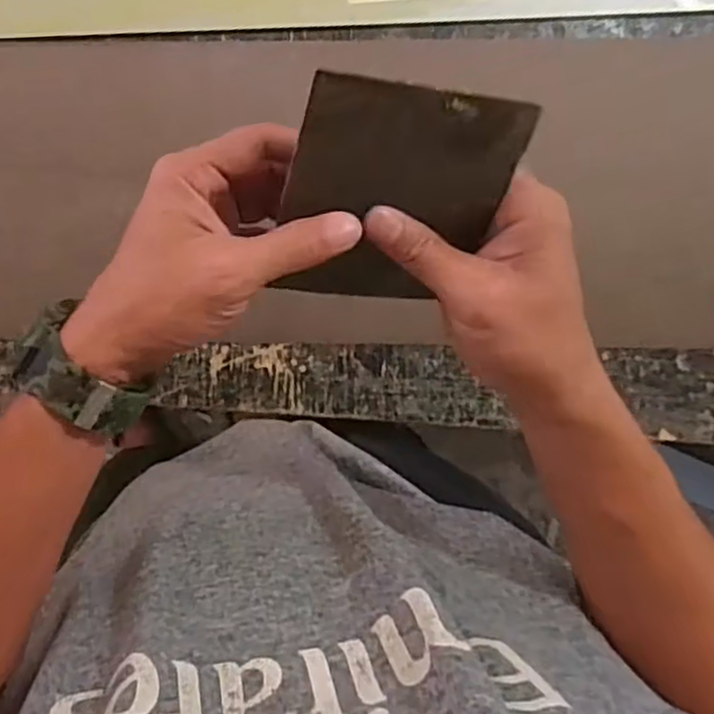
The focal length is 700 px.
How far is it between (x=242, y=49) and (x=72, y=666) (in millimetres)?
454

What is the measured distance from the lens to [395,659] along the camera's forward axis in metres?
0.309

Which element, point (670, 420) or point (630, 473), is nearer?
point (630, 473)

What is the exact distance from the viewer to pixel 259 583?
1.171ft

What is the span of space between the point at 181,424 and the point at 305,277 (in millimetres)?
1189

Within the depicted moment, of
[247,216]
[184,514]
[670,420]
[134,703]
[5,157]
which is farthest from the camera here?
[670,420]

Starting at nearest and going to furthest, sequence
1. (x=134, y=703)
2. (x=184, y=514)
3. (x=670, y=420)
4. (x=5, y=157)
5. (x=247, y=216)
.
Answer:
(x=134, y=703) < (x=247, y=216) < (x=184, y=514) < (x=5, y=157) < (x=670, y=420)

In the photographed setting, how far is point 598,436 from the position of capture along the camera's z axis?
357mm

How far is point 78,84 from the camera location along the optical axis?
517 mm

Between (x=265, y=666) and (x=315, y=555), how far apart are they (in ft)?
0.226

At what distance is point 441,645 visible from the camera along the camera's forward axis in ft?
0.966

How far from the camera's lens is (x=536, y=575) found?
43.3cm

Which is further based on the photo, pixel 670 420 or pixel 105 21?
pixel 670 420

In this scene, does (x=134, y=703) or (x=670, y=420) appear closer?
(x=134, y=703)

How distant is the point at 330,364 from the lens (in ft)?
1.917

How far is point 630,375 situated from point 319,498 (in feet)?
1.050

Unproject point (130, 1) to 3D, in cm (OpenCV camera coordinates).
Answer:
(-18.7, -29.4, 51.3)

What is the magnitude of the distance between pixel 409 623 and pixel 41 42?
494 mm

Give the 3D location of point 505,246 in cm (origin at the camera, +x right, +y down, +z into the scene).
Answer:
(6.3, -5.3, 33.1)

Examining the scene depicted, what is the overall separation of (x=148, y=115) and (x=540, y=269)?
36.5cm

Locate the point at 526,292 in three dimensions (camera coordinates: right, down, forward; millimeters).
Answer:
(68, -31, 321)

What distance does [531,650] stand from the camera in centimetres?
36.9

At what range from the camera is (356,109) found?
0.927 ft
